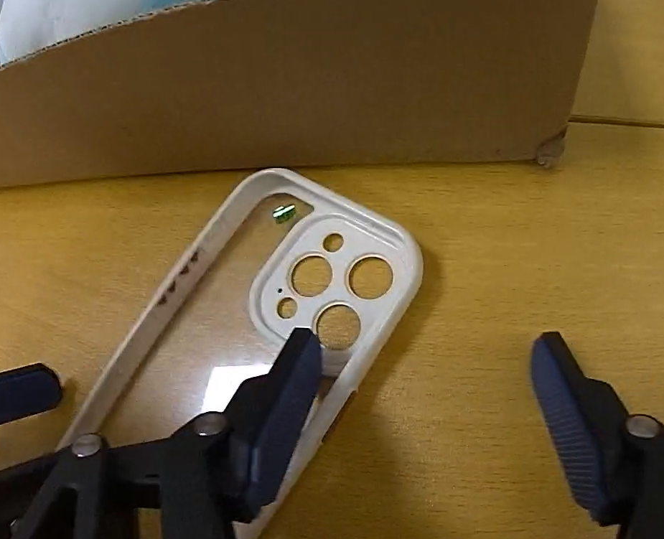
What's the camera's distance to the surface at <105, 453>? approx. 8 cm
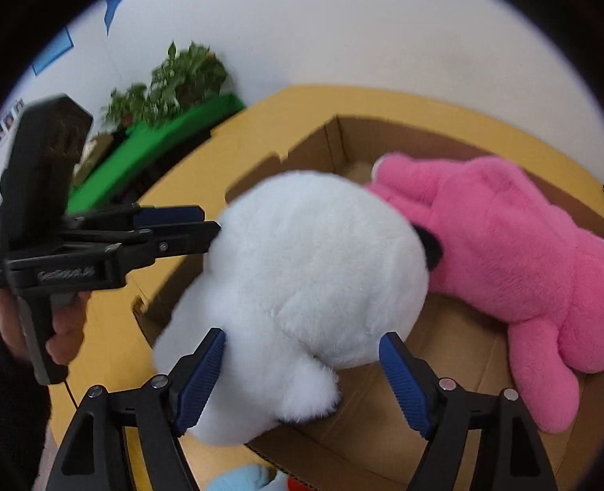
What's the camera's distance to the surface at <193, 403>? approx. 7 cm
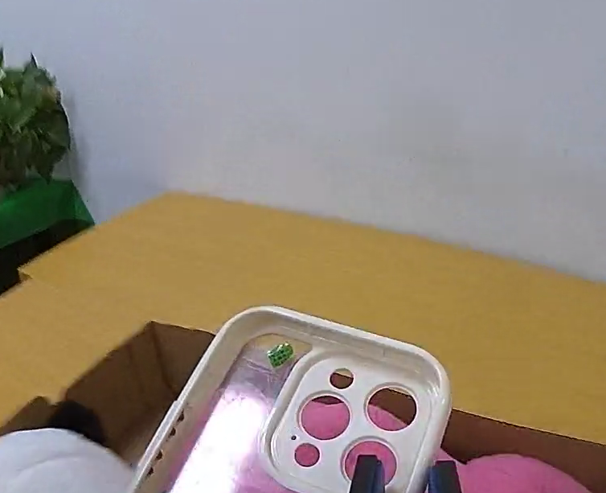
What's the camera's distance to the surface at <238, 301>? approx. 64 cm
